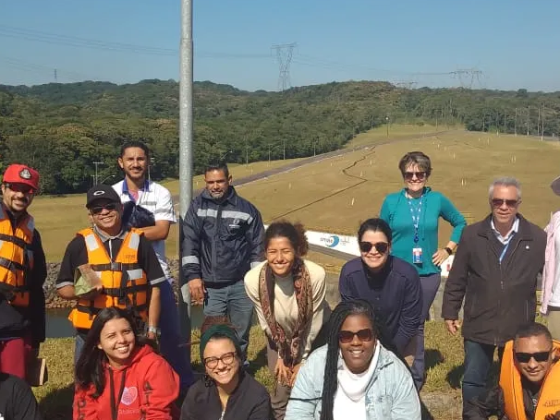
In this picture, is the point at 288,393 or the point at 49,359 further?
the point at 49,359

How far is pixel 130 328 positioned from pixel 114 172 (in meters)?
32.3

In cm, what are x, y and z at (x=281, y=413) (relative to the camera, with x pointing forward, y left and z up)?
(461, -1, -132)

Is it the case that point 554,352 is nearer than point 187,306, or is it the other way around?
point 554,352

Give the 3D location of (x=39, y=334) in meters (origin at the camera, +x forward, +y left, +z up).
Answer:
(4.63, 1.53, -0.80)

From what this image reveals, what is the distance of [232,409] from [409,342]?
1355 mm

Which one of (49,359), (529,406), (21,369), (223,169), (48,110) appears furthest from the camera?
(48,110)

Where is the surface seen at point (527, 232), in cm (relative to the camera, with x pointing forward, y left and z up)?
(460, -163, -15)

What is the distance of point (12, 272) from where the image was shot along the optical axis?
4317 mm

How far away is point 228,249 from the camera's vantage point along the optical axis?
551cm

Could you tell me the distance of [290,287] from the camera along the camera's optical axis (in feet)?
14.9

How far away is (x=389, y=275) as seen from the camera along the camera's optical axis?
4.44m

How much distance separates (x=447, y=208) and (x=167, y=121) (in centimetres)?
3546

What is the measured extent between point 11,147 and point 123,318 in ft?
124

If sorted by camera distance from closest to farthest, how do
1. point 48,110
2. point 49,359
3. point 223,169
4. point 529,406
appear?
point 529,406
point 223,169
point 49,359
point 48,110

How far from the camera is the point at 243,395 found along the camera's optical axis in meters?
3.90

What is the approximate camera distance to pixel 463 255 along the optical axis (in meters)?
4.76

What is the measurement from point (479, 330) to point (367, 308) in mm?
1352

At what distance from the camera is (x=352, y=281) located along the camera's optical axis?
4491mm

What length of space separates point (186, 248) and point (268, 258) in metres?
1.26

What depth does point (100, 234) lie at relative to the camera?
464 cm

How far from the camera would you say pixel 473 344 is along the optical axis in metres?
4.76

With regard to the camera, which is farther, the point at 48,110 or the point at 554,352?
the point at 48,110
